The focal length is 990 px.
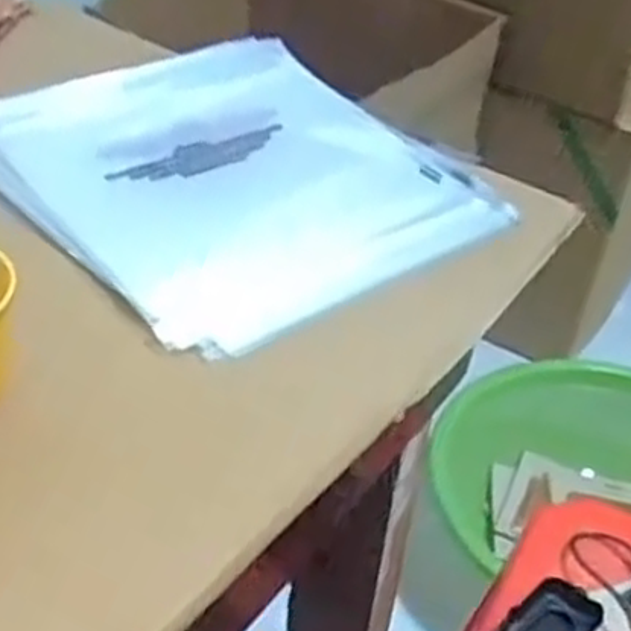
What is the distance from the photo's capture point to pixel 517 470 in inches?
60.93

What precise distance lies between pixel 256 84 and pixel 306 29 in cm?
118.0

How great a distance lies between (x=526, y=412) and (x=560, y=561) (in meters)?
0.719

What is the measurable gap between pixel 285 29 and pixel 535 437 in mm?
829

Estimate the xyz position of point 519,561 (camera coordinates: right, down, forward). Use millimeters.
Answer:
(169, 206, 838)

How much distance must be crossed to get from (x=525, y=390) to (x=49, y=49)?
3.373 feet

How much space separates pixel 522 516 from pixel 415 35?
79.5 cm

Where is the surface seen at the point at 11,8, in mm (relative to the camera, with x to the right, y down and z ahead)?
(-213, -215, 687)

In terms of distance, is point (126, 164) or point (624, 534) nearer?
point (126, 164)

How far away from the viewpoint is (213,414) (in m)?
0.444

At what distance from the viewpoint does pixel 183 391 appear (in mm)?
443

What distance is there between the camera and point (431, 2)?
5.178 feet

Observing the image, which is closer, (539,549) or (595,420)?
(539,549)

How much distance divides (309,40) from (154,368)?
4.692ft

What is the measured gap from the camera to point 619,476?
62.30 inches

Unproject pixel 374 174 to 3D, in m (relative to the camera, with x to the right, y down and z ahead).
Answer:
(0.033, -0.081, 0.577)

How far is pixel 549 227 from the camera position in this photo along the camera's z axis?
0.565 meters

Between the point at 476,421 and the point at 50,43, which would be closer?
the point at 50,43

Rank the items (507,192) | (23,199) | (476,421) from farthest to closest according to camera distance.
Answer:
(476,421) > (507,192) > (23,199)

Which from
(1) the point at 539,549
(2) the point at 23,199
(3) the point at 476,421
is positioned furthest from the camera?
(3) the point at 476,421

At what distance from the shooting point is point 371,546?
27.05 inches

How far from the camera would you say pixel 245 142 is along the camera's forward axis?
0.579 metres

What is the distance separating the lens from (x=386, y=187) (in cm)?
58.0
